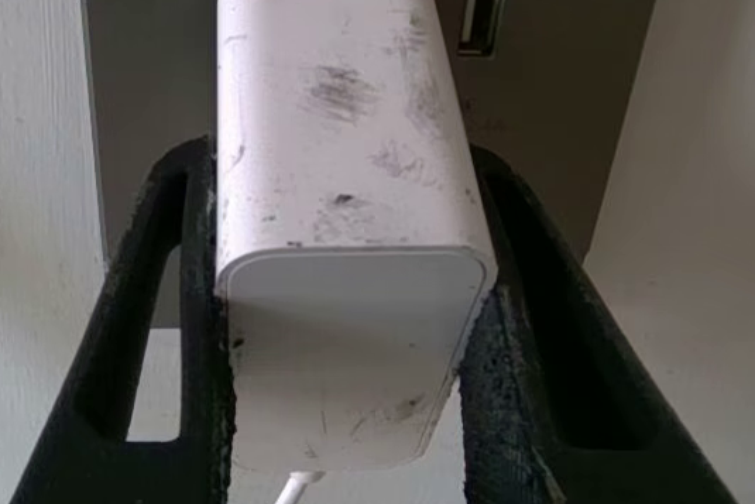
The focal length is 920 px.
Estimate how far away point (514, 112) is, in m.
0.148
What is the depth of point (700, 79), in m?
0.155
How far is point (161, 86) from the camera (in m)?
0.145
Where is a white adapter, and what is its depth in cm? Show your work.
Location: (354, 256)
Edge pixels: (216, 219), (484, 219)
Apparent span = 484 - 216 = 268 px
Physical span ≈ 2.9 cm
Depth = focal length × physical span / apparent span = 920 × 2.9 / 268 = 10.0 cm
